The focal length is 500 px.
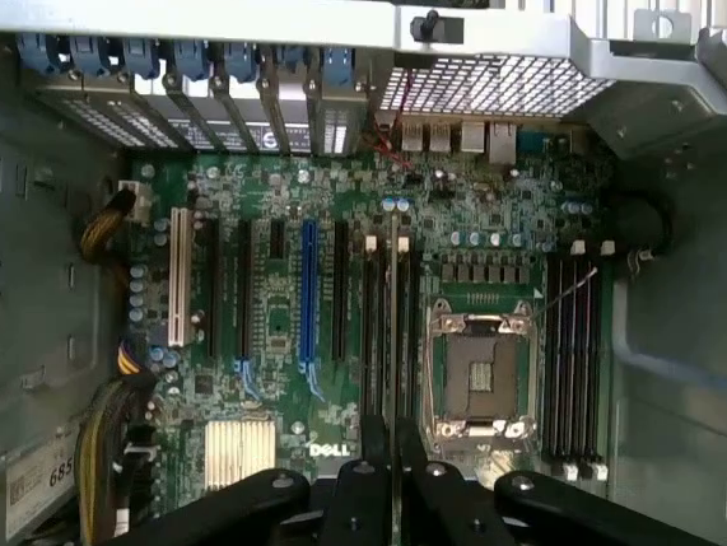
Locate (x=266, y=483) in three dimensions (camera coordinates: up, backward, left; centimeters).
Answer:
(-4.2, -9.9, 1.9)

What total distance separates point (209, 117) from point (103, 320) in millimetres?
141

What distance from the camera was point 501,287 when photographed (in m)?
0.338

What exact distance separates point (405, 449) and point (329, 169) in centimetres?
23.7

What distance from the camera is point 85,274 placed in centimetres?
27.6

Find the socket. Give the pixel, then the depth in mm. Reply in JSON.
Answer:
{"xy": [479, 374], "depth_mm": 335}

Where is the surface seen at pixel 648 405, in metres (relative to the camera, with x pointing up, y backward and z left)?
(-0.081, -0.309, -0.175)

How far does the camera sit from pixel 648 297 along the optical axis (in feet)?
1.038

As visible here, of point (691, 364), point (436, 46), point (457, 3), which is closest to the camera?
point (436, 46)

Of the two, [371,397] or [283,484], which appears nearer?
[283,484]

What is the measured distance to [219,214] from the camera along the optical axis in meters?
0.324

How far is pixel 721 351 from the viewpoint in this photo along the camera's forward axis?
10.04 inches

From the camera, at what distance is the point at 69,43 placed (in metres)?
0.198

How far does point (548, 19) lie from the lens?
0.612 feet

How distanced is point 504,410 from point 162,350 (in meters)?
0.227

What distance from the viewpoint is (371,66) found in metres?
0.213

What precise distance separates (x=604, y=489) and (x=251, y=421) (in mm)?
243

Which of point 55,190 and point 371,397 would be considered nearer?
point 55,190

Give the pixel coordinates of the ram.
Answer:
[392,298]
